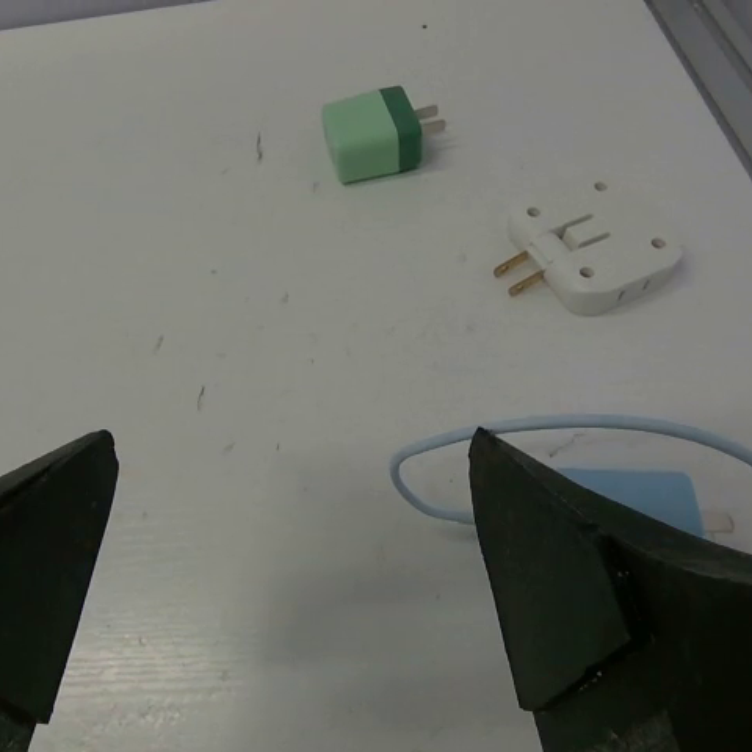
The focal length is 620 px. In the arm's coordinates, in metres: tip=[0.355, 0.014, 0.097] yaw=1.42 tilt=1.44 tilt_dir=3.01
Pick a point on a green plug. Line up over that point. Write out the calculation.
Green plug: pixel (375, 137)
Where the gripper would land: (329, 554)
Offset right in the image: about 0.028 m
Offset up in the image: about 0.198 m
Image right, in the arm's axes = (cos(yaw), sin(yaw)) = (cos(1.42), sin(1.42)) = (0.150, 0.989)
Image up, in the arm's axes = (-sin(yaw), cos(yaw)) = (-0.989, 0.150)
Move = offset right * image right + offset up * image up = 0.028 * (0.150, 0.989) + 0.198 * (-0.989, 0.150) = (-0.192, 0.057) m
Goal = tip + move = (0.355, 0.014) + (-0.192, 0.057) = (0.163, 0.071) m
Distance to move = sqrt((-0.192)^2 + 0.057^2) = 0.200 m
Already lined up (within 0.02 m)? 0.200 >= 0.02, so no
